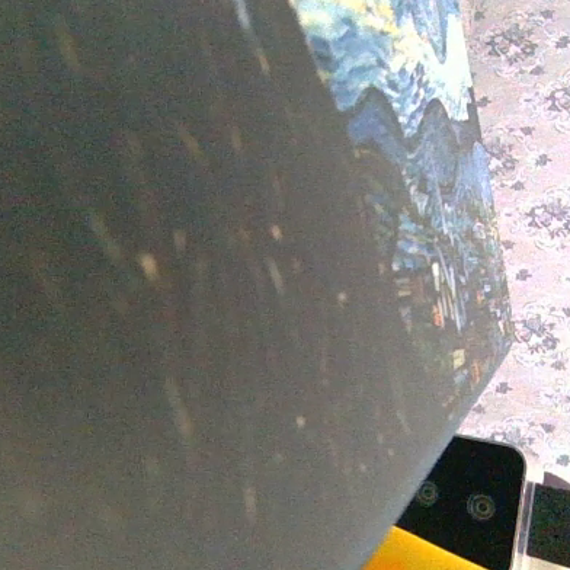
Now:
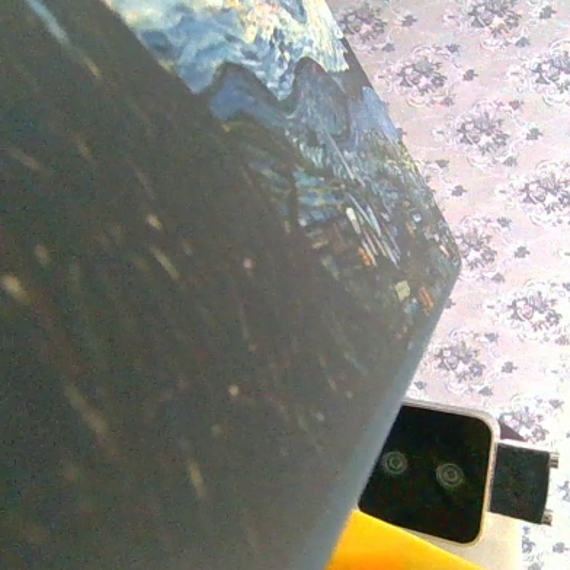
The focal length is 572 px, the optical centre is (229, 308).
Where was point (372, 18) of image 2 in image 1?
[522, 39]
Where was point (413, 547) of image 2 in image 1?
on the gripper
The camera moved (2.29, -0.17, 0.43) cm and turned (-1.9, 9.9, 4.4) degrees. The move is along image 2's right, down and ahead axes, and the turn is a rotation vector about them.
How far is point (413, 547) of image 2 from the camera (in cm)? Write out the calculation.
In image 1: it moves with the camera, so can't triangulate
Depth ~ 7.0 cm
